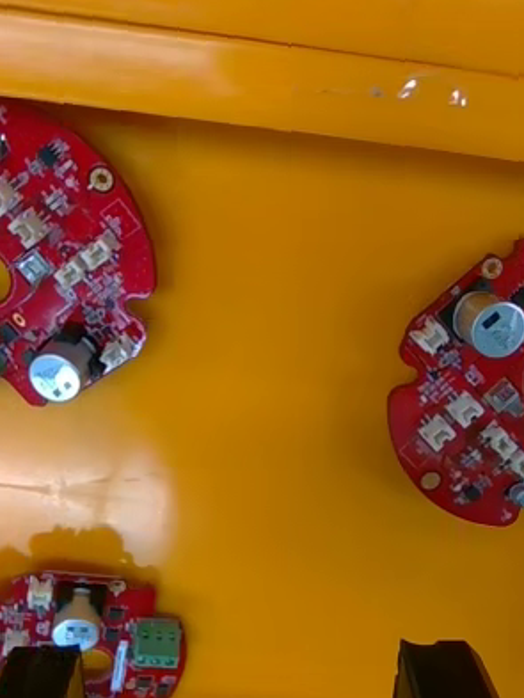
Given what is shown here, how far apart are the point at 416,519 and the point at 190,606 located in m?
0.091

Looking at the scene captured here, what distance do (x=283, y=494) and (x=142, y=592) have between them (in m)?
0.067

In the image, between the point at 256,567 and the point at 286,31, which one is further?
the point at 256,567

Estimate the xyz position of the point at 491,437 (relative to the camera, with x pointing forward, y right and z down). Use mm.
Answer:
(215, 70, 27)

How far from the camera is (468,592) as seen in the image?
26.2cm

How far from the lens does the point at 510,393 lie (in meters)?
0.212

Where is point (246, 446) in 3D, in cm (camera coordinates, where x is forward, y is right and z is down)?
(23.4, -0.5, 3.3)

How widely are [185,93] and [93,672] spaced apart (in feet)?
0.746

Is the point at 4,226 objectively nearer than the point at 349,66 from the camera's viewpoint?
No

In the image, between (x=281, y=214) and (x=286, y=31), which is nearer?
(x=286, y=31)

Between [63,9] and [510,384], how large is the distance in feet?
0.531

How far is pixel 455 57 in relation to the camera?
0.126m

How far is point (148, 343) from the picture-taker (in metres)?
0.218

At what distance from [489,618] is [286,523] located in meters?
0.090

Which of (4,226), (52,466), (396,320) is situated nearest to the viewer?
(4,226)

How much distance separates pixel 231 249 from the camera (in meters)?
0.206

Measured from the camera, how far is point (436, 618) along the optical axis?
26.7 centimetres

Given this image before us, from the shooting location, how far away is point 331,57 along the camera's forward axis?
0.125 meters

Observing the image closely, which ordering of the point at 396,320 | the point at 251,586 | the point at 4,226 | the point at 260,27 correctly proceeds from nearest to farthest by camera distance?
the point at 260,27 → the point at 4,226 → the point at 396,320 → the point at 251,586

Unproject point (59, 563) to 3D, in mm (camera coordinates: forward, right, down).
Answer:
(256, -75, 79)

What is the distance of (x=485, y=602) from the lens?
0.264m

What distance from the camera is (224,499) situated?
244 mm

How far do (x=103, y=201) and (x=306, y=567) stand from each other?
0.493 ft
